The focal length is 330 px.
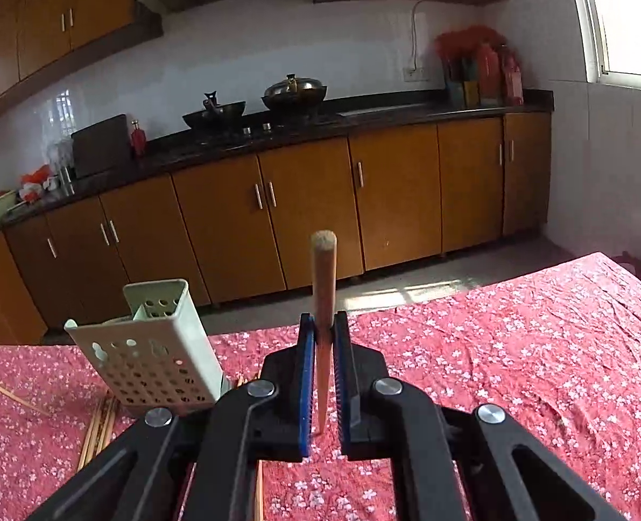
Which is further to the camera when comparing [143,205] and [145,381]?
[143,205]

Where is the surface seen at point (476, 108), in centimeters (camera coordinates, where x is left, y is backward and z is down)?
(-75.8, -136.5, -72.6)

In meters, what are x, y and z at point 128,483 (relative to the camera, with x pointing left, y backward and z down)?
(0.038, -0.047, 0.046)

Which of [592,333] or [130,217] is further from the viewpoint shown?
[130,217]

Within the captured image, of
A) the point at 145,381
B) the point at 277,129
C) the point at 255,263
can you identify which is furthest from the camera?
the point at 255,263

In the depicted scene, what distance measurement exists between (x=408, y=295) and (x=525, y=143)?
1.012 meters

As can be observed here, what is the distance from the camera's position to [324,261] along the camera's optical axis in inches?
3.89

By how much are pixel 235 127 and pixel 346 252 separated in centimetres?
80.5

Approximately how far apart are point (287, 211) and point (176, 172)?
511 millimetres

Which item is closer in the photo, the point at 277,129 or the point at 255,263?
the point at 277,129

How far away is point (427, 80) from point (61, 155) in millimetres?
2328

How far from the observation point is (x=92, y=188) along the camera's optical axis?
48.85 inches

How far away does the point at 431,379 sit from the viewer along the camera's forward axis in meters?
0.329

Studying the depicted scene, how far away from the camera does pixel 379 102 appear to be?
5.803ft

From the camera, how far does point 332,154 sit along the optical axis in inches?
52.47

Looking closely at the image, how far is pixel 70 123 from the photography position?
152.5 cm

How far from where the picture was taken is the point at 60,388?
35.3 centimetres

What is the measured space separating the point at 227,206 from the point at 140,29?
1079 millimetres

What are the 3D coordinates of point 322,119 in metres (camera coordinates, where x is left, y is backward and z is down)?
(-0.007, -1.538, -0.696)

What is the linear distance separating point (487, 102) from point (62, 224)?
7.517 ft

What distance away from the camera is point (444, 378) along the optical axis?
326 millimetres

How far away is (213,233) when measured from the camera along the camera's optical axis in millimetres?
1411

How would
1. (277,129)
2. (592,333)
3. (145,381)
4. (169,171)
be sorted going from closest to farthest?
(145,381) → (592,333) → (169,171) → (277,129)
